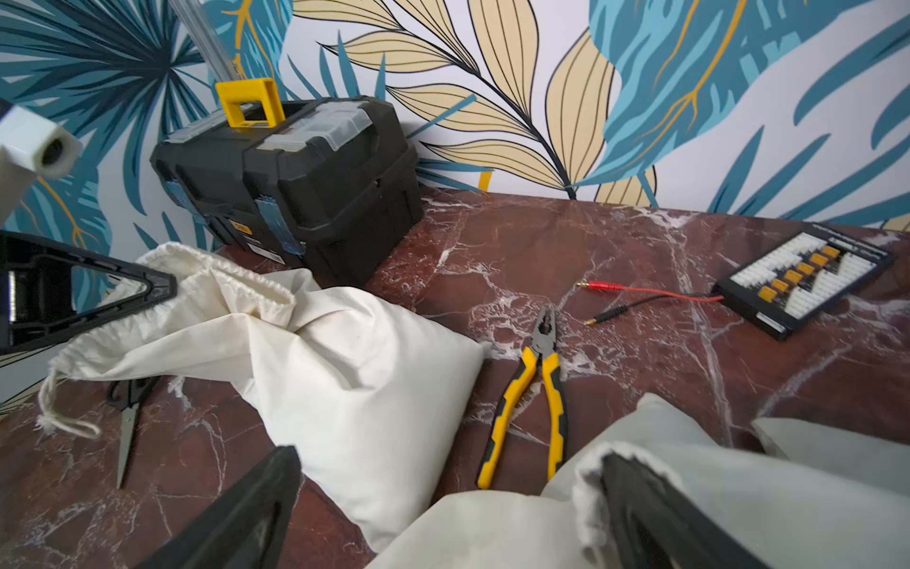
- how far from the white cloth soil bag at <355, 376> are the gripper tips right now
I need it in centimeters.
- around 17.2 cm
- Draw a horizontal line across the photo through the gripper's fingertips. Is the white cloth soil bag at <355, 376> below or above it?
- above
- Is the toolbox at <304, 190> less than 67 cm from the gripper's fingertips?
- yes
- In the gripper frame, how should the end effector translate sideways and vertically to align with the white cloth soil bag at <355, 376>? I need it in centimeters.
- 7.3 cm left, 8.7 cm down
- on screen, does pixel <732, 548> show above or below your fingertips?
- below
